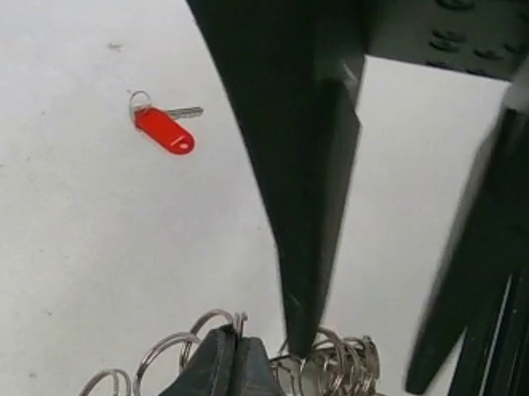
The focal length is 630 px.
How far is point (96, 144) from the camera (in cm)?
42.3
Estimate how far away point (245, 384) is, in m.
0.109
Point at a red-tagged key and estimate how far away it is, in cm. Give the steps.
Position in the image: (152, 120)
Endpoints: (137, 109), (191, 150)
Size in pixels = √((191 − 137)² + (150 − 109)²) = 68 px
True size ≈ 5.0 cm
Depth = focal length × true size / size in pixels = 630 × 5.0 / 68 = 46.3 cm
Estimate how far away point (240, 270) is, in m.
0.385
